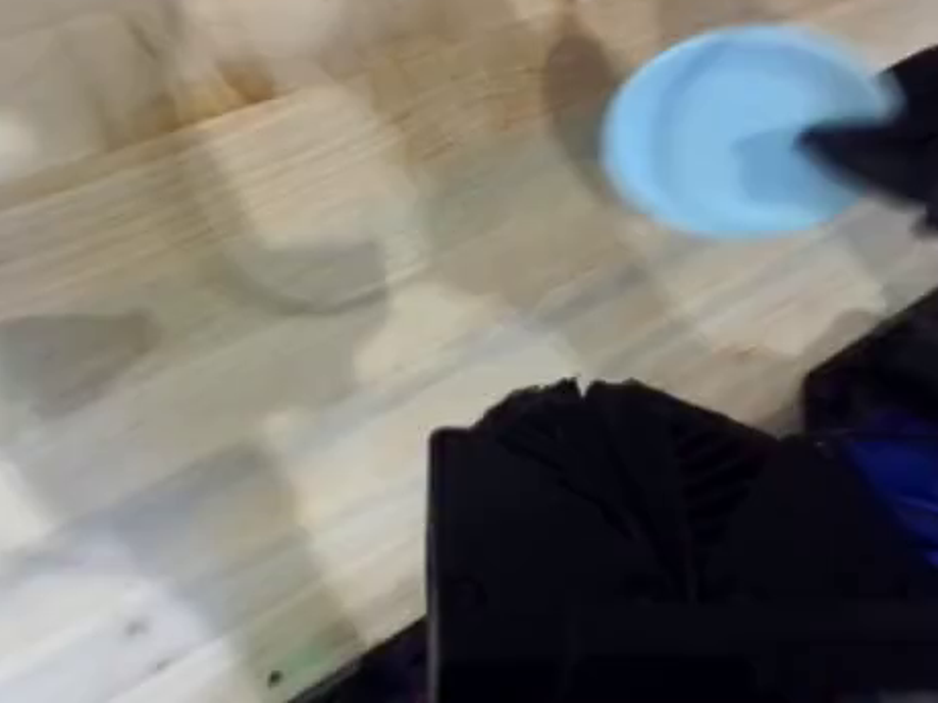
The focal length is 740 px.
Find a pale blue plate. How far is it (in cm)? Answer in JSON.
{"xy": [710, 166], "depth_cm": 33.4}
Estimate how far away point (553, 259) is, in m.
0.404
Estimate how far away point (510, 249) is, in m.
0.388
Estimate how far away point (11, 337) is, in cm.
28.6
